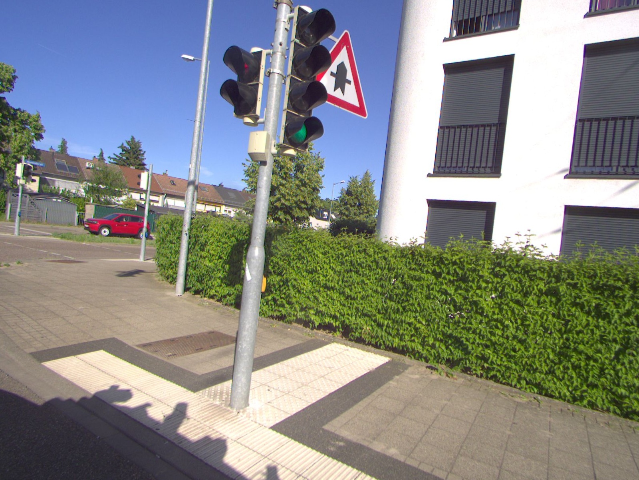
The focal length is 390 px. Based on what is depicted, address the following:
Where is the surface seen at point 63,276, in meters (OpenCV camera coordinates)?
(-5.35, 0.73, 8.37)

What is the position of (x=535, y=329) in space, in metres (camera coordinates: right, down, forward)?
(2.40, 0.96, 4.30)

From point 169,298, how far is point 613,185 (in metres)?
8.09

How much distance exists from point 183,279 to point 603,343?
6559 mm

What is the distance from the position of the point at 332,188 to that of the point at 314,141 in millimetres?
46634

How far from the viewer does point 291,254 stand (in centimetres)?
617

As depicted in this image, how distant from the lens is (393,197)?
30.1 feet

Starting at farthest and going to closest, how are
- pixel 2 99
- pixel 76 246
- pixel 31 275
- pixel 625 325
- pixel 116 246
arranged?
pixel 2 99, pixel 116 246, pixel 76 246, pixel 31 275, pixel 625 325

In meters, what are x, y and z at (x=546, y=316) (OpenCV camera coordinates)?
(2.49, 0.81, 4.25)

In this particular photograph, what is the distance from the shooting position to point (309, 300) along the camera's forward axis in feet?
19.9

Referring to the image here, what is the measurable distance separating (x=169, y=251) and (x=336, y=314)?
4.76 meters

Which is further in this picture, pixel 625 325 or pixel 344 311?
pixel 344 311

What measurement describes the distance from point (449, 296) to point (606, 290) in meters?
1.63

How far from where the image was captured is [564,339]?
13.8 feet

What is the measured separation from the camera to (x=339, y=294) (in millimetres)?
5762

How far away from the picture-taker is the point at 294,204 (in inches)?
832

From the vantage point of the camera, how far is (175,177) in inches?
2513

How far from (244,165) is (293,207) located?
11.5 ft

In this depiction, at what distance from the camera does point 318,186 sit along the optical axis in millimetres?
21591

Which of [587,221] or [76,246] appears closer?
[587,221]

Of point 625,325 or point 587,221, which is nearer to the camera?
point 625,325

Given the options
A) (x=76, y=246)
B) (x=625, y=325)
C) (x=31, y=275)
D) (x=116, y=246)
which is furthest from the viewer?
(x=116, y=246)

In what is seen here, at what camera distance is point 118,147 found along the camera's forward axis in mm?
75723
